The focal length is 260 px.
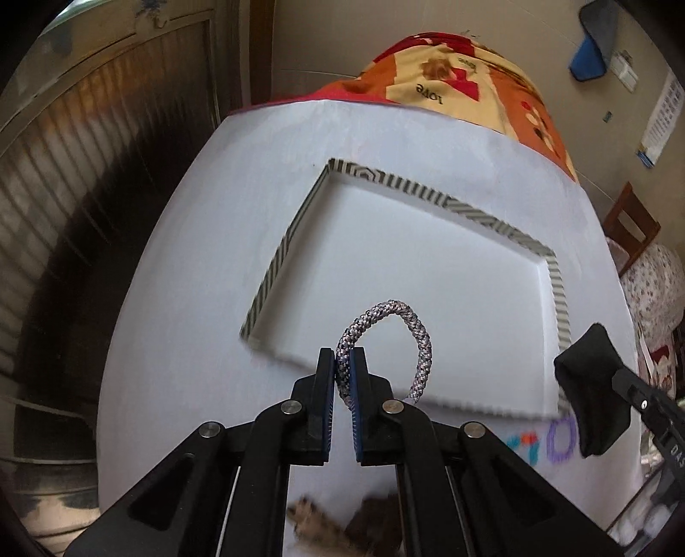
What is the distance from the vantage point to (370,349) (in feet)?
0.718

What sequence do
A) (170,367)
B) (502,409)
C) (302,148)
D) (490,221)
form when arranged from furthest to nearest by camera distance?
1. (302,148)
2. (490,221)
3. (502,409)
4. (170,367)

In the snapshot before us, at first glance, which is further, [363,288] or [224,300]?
[363,288]

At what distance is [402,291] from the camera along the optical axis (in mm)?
250

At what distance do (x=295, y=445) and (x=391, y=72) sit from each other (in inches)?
22.62

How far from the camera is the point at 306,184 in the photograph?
0.982ft

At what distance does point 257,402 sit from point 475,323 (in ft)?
0.725

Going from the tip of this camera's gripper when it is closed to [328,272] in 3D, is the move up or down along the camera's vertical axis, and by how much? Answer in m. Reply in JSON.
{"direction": "up", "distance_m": 0.049}

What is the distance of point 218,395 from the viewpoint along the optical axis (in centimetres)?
18.3

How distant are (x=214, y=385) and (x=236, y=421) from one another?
34 millimetres

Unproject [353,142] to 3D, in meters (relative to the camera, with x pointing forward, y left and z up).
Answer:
(0.319, -0.015, 0.197)

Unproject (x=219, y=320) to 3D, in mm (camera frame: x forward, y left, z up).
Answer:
(211, 107, -29)

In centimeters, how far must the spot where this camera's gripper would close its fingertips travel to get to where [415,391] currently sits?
4.6

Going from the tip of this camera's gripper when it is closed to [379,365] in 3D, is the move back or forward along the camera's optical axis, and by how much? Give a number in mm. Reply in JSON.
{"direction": "forward", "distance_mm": 82}

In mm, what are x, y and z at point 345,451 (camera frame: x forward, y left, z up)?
(178, -3, -129)

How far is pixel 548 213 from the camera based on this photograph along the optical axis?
1.147ft

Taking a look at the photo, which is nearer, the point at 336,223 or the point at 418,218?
the point at 336,223

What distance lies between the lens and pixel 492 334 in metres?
0.244

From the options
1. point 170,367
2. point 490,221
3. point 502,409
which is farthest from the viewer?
point 490,221

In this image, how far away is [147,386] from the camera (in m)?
0.171

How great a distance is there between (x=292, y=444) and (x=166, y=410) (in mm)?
174

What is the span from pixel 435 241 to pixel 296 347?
194 mm

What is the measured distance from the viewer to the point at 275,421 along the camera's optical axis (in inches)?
2.81

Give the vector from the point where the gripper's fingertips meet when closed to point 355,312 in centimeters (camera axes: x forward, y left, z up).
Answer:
(10.3, -1.2, 1.3)

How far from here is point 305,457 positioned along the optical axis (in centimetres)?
6.7

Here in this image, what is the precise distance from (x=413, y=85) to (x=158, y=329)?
49.1cm

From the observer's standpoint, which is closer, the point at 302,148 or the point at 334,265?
the point at 334,265
